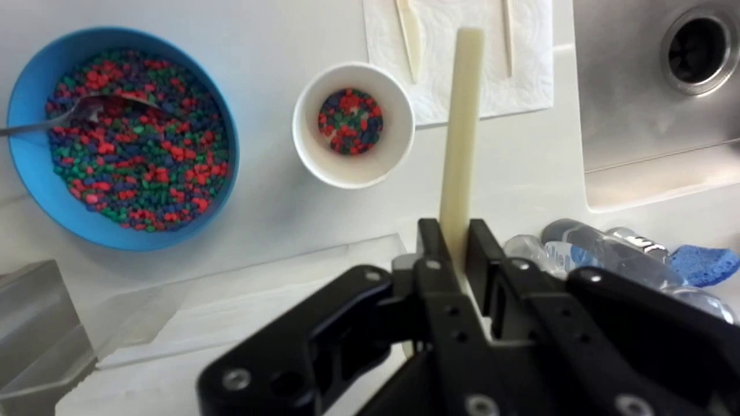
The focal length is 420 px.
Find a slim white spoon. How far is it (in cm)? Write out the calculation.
Location: (462, 127)
Edges: (445, 154), (474, 157)
Size in the image = √((474 − 445)² + (157 − 154)²) = 29 px
Actual size ≈ 1.0 cm
Distance from the camera = focal length × actual size / size in the image = 420 × 1.0 / 29 = 14.5 cm
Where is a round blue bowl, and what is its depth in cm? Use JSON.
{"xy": [40, 174], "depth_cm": 34.9}
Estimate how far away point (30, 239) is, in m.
0.416
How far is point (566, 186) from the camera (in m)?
0.453
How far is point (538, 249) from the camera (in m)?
0.436
